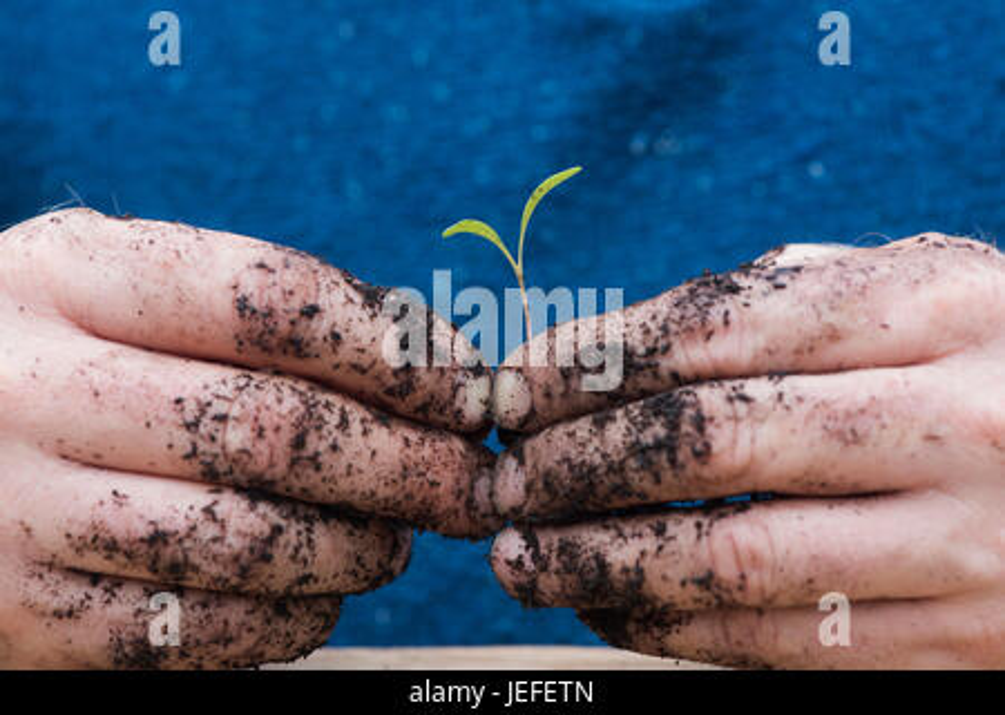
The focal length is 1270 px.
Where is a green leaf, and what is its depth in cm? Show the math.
Position in the image: (537, 202)
Endpoints: (517, 262), (575, 166)
Apparent size = √((575 - 517)² + (262 - 166)²) = 112 px
Physical size ≈ 1.8 cm
Depth = focal length × physical size / apparent size = 1270 × 1.8 / 112 = 20.4 cm
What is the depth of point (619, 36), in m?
0.277
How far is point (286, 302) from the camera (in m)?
0.172
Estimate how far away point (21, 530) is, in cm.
16.8
